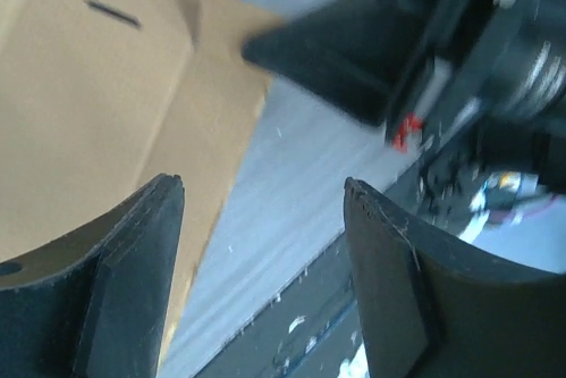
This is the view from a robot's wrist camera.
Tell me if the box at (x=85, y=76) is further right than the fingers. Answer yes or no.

no

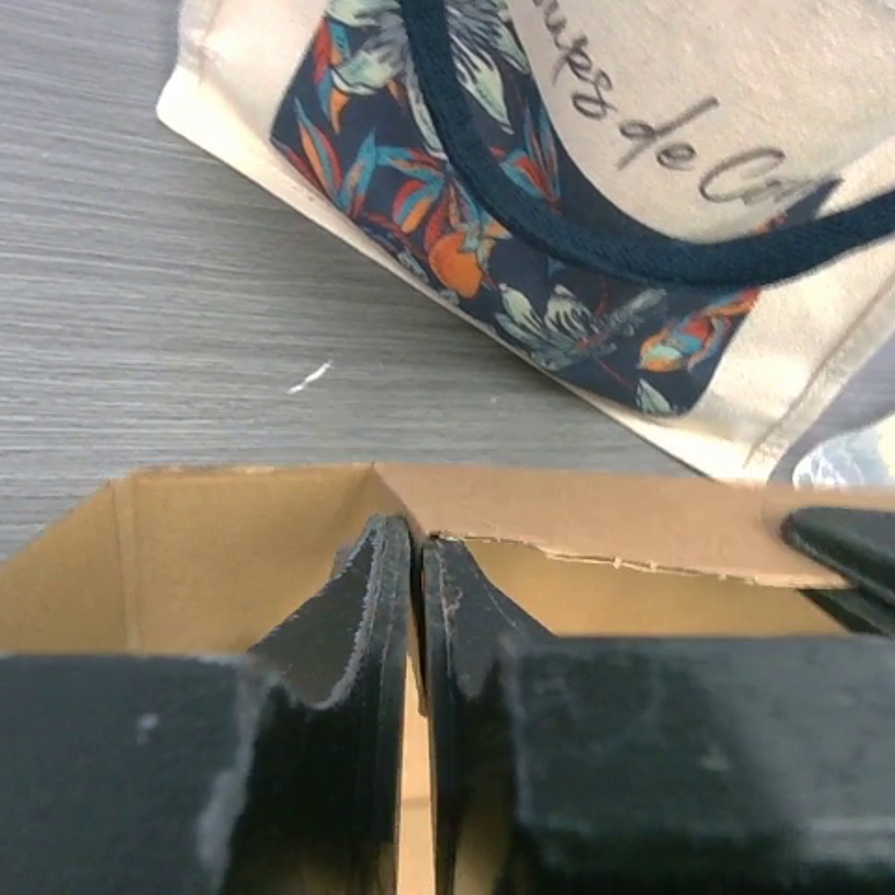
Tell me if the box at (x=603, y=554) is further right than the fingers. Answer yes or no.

yes

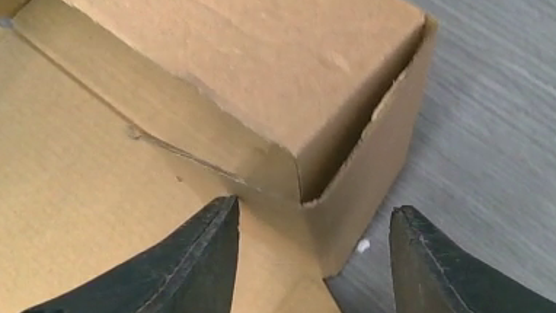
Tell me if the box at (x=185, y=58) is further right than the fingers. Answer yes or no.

no

